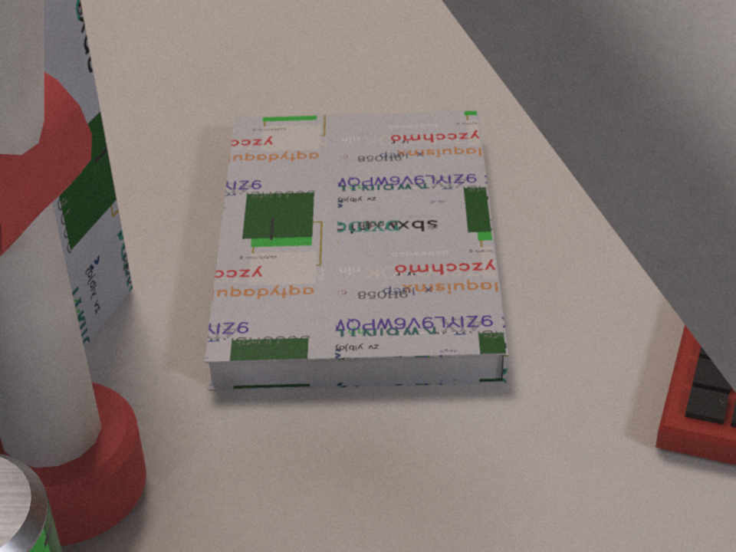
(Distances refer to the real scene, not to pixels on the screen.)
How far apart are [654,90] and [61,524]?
41.6 centimetres

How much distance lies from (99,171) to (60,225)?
0.116 ft

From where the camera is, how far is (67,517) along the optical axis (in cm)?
54.9

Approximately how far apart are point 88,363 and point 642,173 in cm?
49.0

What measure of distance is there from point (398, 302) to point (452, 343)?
0.038 metres

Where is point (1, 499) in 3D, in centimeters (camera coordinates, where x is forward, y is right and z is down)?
(40.6, -10.7, 6.5)

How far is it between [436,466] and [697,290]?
412 mm

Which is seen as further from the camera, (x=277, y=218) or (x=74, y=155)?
(x=277, y=218)

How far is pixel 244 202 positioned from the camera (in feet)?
2.326

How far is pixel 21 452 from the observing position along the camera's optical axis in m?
0.547

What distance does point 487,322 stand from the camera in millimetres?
633

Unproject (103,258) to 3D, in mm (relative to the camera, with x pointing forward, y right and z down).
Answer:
(652, -124, -8)

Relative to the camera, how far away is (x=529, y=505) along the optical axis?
1.877 ft

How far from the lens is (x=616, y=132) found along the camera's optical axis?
7.50 inches

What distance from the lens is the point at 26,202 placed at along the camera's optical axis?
1.521ft

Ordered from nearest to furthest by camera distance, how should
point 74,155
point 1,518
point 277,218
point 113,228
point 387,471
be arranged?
point 1,518 → point 74,155 → point 387,471 → point 113,228 → point 277,218

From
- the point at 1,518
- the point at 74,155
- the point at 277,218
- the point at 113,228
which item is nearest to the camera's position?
the point at 1,518

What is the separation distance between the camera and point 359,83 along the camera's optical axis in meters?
0.828

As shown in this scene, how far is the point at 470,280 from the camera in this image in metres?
0.656

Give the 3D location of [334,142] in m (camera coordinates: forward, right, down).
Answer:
(0.749, -0.018, -0.072)

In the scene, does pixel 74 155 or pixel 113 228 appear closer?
pixel 74 155

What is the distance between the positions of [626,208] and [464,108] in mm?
617
